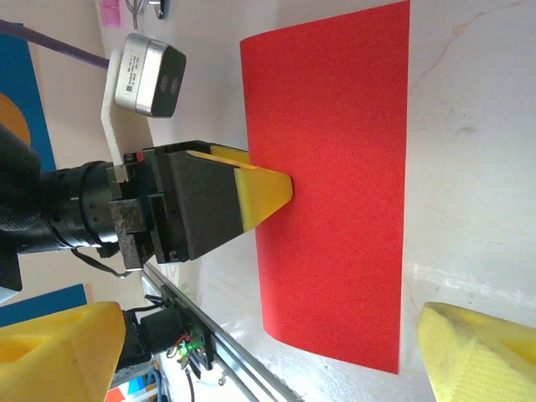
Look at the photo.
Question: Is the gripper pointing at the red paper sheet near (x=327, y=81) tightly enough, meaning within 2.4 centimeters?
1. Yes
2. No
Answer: 2

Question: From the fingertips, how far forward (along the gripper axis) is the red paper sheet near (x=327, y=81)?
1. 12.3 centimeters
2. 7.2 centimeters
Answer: 1

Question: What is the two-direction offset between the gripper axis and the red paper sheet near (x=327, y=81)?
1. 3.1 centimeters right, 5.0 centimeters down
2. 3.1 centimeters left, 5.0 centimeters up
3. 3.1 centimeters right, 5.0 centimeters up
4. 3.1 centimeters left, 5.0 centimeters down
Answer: 3

